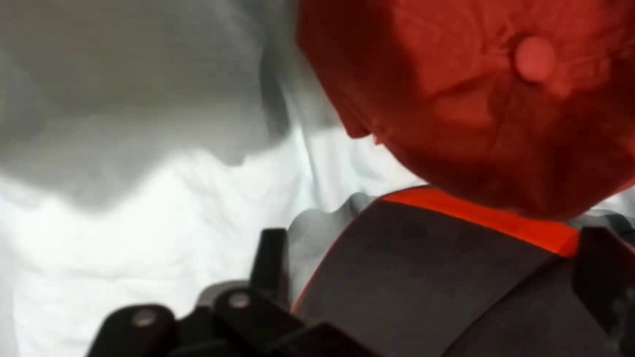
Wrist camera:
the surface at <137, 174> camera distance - 23 cm
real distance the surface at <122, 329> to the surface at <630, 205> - 25 cm
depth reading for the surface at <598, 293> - 14 cm
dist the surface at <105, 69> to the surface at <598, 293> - 19 cm
